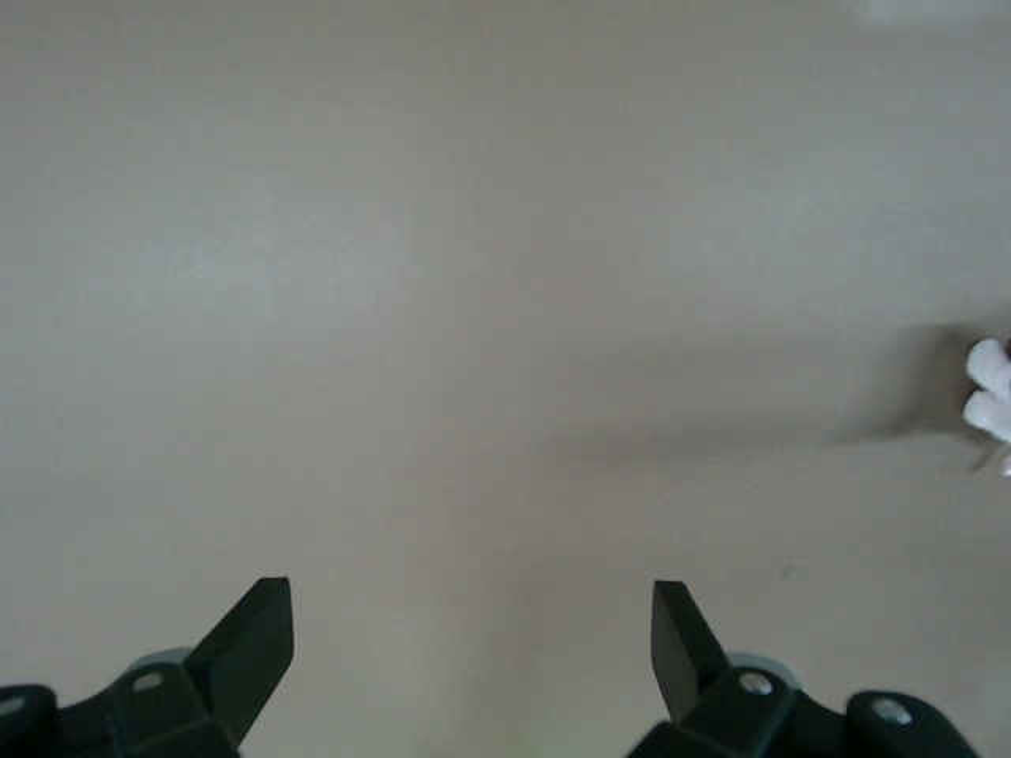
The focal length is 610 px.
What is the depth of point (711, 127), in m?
0.602
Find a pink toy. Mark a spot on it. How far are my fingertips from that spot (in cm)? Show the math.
Where the fingertips would meet: at (472, 617), depth: about 16.4 cm
Pink toy: at (988, 367), depth: about 61.6 cm
Ahead = object depth - fingertip depth = 61.6 - 16.4 = 45.2 cm
Right of the fingertips: about 49.5 cm
Down from the fingertips: about -8.1 cm
Total distance = sqrt(ahead^2 + right^2 + down^2) = sqrt(45.2^2 + 49.5^2 + (-8.1)^2) = 67.5 cm
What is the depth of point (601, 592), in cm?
66.7
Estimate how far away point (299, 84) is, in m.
0.575
